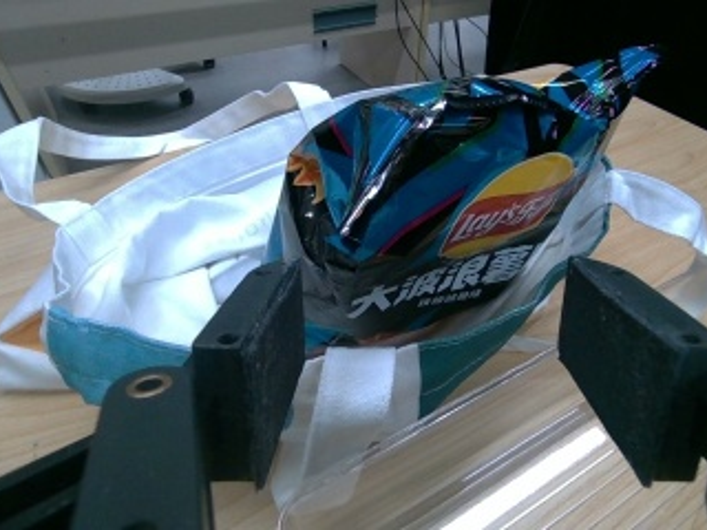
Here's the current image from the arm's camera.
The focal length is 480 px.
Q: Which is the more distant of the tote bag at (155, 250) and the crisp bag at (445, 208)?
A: the tote bag
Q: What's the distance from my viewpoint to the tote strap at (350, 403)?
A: 152 mm
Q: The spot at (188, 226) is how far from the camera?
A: 321 mm
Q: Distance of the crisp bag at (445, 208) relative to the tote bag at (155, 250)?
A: 211 mm
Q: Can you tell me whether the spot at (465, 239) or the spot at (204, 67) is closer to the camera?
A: the spot at (465, 239)
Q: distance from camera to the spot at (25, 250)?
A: 366 mm
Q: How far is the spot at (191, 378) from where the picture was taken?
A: 69 mm
